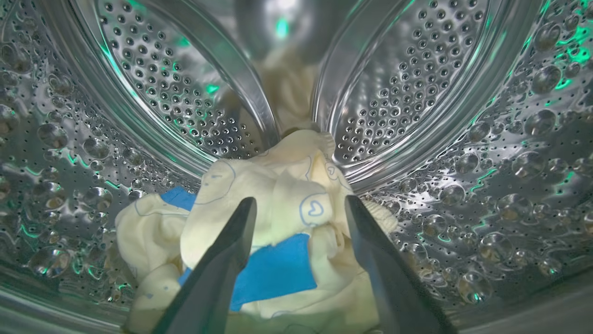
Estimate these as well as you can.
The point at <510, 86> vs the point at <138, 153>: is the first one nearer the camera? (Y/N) Y
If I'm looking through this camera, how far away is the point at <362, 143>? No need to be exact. 31 cm
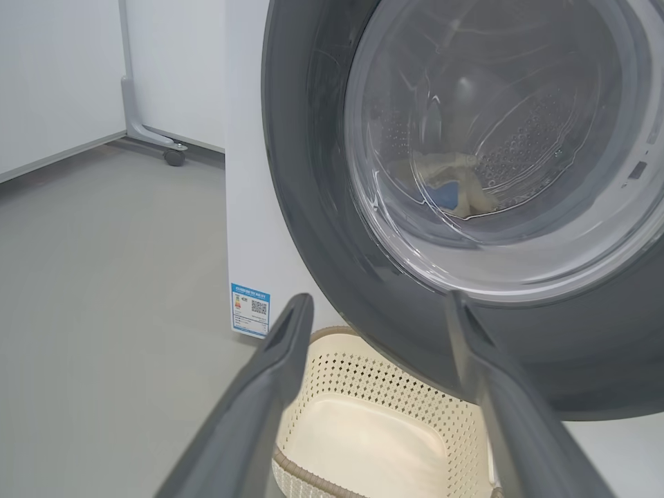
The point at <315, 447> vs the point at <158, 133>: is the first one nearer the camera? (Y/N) Y
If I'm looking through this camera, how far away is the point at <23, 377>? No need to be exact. 50 cm
